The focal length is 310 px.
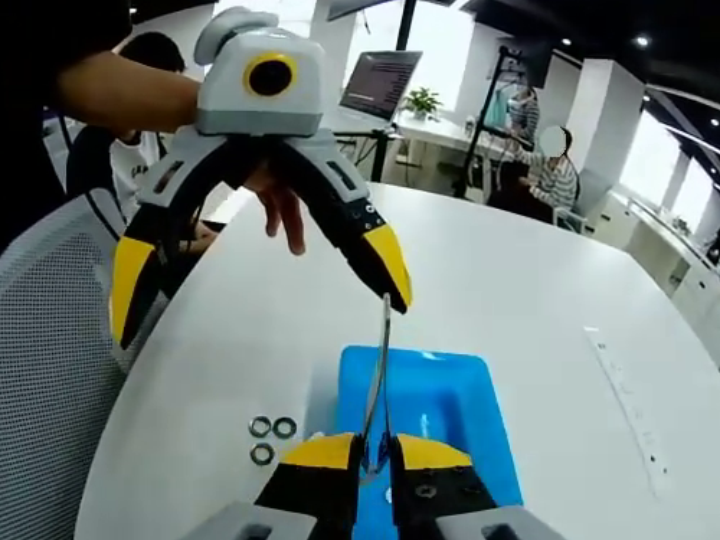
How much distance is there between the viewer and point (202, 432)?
0.20 metres

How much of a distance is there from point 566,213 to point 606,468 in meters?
2.05

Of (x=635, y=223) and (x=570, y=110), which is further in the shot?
(x=570, y=110)

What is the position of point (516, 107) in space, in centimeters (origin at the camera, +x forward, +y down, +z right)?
(152.8, -104.8, 94.5)

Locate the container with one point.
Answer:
(444,409)

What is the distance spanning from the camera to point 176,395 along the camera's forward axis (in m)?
0.22

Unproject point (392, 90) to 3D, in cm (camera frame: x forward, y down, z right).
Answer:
(74.0, -50.4, 8.1)

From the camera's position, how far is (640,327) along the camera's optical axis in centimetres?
41.2

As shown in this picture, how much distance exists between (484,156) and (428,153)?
2.837ft

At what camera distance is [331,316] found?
1.087 feet

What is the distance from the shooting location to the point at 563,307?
419 mm

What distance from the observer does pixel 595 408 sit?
25.5 centimetres

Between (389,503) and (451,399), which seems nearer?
(389,503)

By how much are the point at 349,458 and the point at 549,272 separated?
0.57m

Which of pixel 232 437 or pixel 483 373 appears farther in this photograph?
pixel 483 373

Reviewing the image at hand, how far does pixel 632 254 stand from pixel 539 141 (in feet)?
5.17

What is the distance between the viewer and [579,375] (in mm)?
299

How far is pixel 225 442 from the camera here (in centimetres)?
19.3
